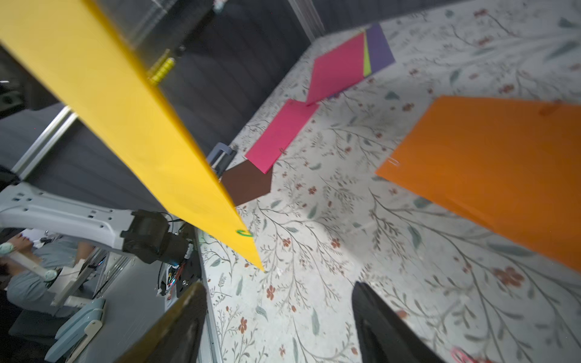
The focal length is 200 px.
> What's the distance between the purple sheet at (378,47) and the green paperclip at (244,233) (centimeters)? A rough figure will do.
52 cm.
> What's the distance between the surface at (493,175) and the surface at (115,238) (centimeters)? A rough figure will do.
59 cm.
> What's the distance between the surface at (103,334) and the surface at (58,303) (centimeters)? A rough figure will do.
75 cm.
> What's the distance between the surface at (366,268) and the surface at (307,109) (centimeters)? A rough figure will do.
38 cm.
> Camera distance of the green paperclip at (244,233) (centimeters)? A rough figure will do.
14 cm.
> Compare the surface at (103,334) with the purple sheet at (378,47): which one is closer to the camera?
The purple sheet at (378,47).
